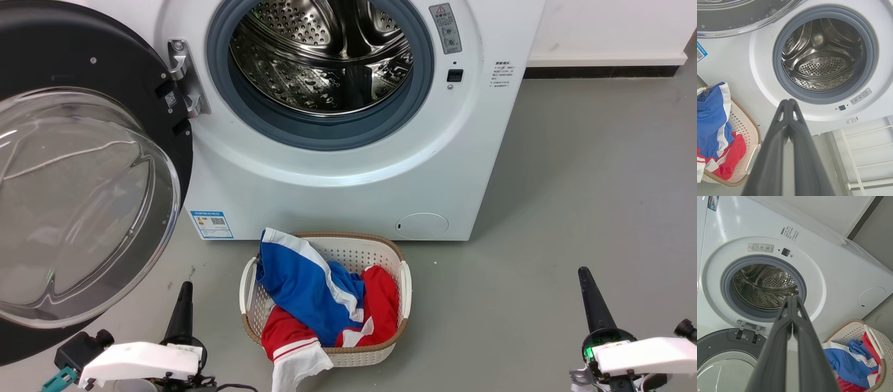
Depth to the surface at <717, 289>, please. Report lengths in cm. A rough figure will do.
52 cm

Depth to the surface at <721, 303>, please. Report lengths in cm. A rough figure will do.
57 cm

Depth to the surface at <792, 217>, please. Report lengths in cm. A rough figure will do.
39 cm

Depth to the surface at <748, 364>, please. Report lengths in cm. A rough figure will do.
57 cm

Depth to the door at <720, 364>, please. Report lengths in cm. A rough figure will do.
52 cm

